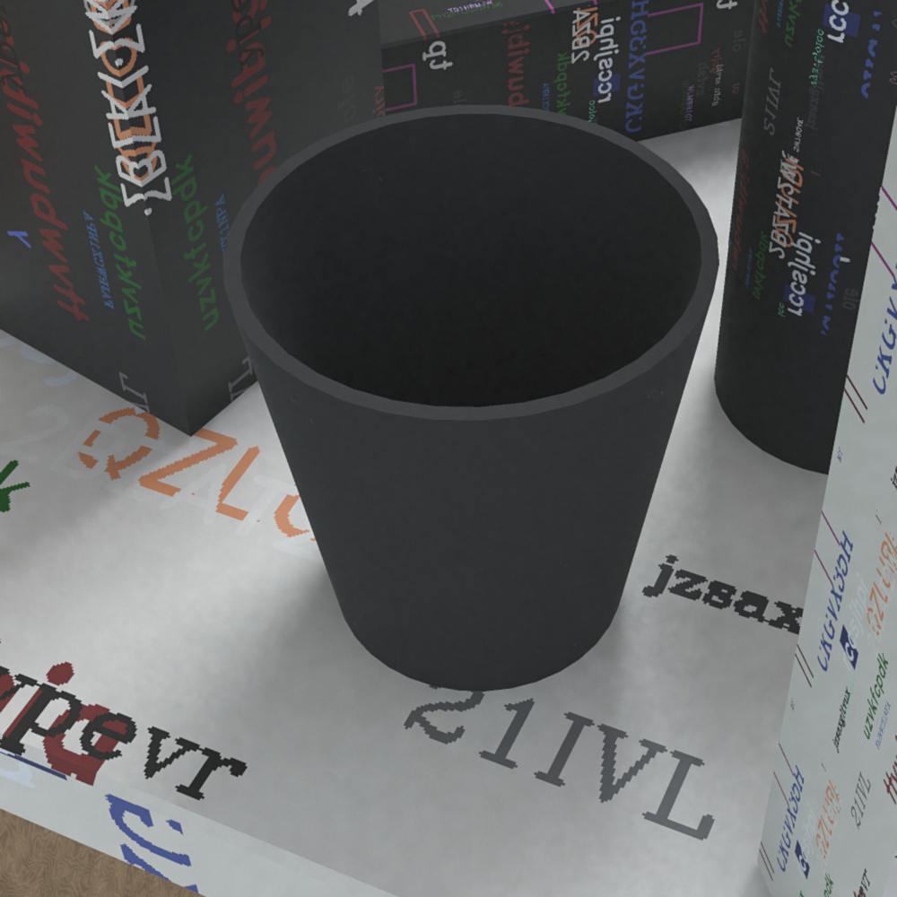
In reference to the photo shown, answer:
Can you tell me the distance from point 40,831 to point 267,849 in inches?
21.49

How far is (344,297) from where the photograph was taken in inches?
13.35

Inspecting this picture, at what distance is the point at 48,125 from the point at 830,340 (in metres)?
0.166

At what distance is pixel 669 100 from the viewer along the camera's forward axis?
18.15 inches

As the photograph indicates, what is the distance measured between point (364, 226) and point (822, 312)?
0.311ft

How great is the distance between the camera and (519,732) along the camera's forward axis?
334 mm

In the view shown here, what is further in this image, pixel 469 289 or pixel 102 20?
pixel 469 289

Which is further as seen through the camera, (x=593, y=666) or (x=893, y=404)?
(x=593, y=666)

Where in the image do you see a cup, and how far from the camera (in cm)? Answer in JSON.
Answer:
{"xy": [474, 316], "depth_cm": 35.4}

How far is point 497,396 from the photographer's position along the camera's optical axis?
0.366 m

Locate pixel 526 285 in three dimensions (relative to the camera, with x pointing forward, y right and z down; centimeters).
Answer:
(34.8, 1.6, -3.3)

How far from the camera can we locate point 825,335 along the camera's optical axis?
35.2 centimetres

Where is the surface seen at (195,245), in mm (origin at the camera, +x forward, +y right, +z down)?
(364, -54, -43)

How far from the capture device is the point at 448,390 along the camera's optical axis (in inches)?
14.36

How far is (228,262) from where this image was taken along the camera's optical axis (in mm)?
298

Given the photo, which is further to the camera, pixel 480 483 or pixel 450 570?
pixel 450 570

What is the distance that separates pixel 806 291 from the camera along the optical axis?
34.7 centimetres

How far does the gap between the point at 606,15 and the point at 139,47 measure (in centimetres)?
15.2
